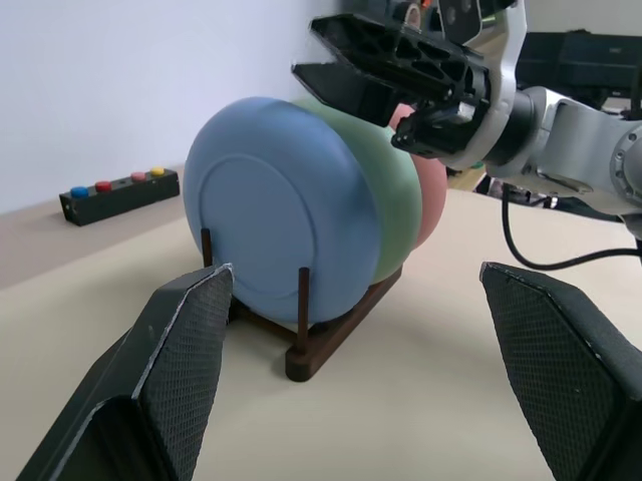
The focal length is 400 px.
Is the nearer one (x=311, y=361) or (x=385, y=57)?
(x=385, y=57)

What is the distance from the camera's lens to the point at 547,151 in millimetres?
237

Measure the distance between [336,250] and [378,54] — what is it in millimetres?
125

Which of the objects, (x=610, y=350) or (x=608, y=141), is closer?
(x=610, y=350)

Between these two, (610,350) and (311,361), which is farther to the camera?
(311,361)

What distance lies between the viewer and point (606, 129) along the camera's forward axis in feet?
0.775

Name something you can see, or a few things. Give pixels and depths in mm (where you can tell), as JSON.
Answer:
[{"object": "round green plate", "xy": [386, 200]}, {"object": "round blue plate", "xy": [266, 205], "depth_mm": 283}]

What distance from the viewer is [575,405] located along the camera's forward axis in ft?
0.216

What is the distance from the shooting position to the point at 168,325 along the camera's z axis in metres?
0.067

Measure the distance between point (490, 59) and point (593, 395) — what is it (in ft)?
0.707

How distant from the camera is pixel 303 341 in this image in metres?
0.304

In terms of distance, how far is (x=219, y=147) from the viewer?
288 mm

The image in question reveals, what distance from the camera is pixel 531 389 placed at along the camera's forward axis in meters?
0.079

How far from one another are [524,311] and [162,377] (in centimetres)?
7.1

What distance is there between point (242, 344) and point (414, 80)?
0.247 metres

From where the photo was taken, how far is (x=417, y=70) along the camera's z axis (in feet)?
0.644

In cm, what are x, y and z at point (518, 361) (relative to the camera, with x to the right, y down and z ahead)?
(4.2, 2.5, 8.4)

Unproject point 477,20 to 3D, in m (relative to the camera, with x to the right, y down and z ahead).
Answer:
(0.092, -0.131, 0.229)
